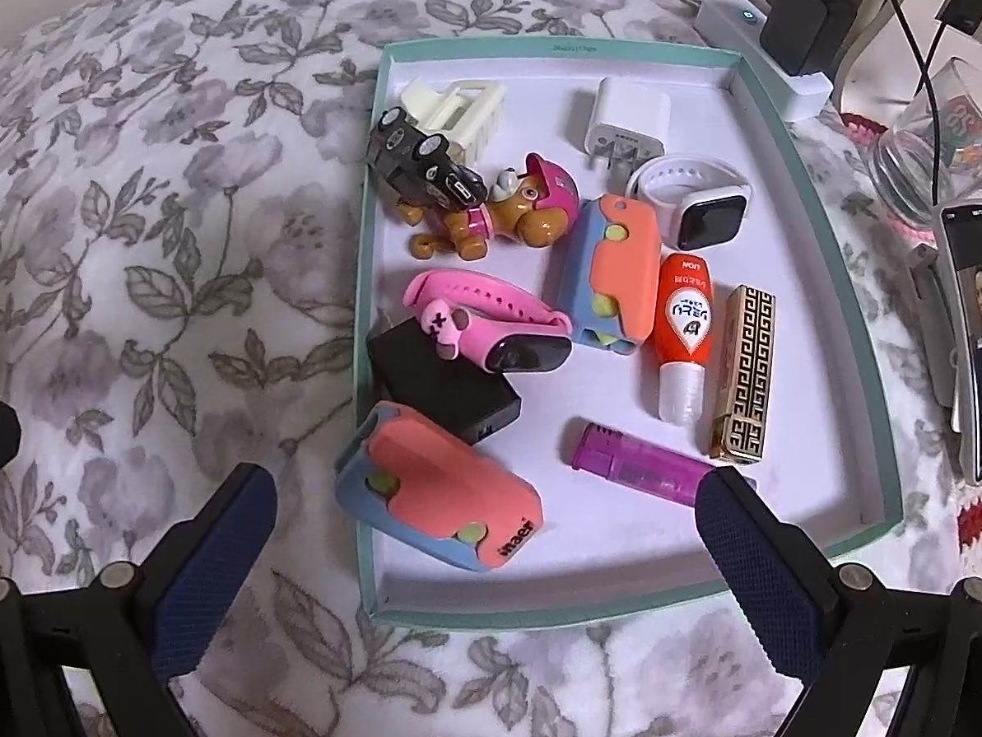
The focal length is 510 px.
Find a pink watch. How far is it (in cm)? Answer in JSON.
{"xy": [490, 328], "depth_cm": 17.3}
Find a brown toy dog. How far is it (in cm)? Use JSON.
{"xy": [514, 213], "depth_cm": 21.4}
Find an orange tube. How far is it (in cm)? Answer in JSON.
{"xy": [683, 333], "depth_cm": 20.1}
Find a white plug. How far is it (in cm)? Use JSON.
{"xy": [625, 123], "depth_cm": 24.1}
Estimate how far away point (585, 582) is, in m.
0.181
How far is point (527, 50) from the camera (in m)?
0.277
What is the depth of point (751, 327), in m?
0.207
